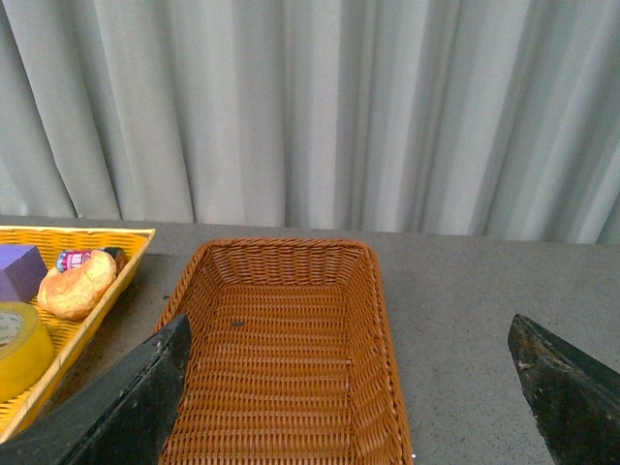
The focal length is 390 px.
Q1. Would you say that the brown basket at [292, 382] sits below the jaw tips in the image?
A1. Yes.

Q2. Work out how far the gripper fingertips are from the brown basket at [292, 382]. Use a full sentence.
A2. Measured from the fingertips, the brown basket at [292, 382] is 32.5 cm away.

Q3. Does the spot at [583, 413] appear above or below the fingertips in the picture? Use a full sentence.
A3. The spot at [583, 413] appears below the fingertips in the picture.

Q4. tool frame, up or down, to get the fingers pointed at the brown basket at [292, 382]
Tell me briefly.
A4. Go down.

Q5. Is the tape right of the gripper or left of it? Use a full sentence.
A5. Relative to the gripper, the tape is on the left.

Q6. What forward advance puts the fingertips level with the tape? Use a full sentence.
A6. Ignoring sideways offset, the tape is ahead of the fingertips along the approach axis by 20.4 cm.

